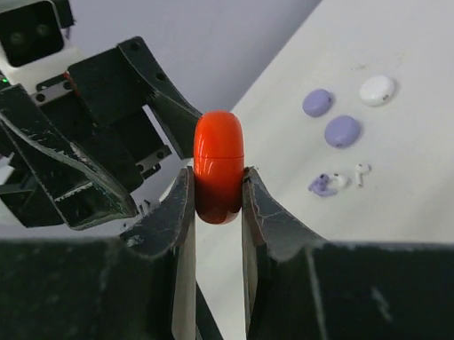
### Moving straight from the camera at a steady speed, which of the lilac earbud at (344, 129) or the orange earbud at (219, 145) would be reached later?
the lilac earbud

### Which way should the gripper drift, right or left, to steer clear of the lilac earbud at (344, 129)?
left

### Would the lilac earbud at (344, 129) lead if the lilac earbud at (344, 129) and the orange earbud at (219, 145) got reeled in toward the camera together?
no

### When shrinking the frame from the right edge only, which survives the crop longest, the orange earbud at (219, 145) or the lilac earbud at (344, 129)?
the orange earbud

